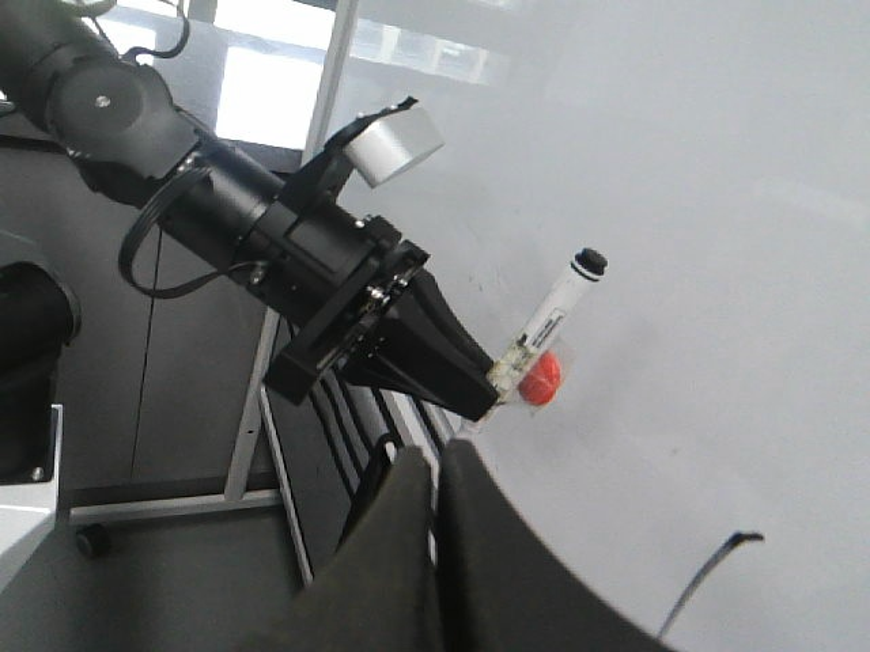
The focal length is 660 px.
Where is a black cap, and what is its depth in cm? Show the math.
Location: (590, 261)
Edges: (576, 254), (605, 268)
Span in pixels = √((605 - 576)² + (268 - 254)²) = 32 px
Physical span ≈ 1.4 cm
Depth = focal length · physical span / span in pixels = 660 · 1.4 / 32 = 28.9 cm
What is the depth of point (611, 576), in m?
0.392
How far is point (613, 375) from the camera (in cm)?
39.4
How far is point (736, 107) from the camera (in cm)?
32.7
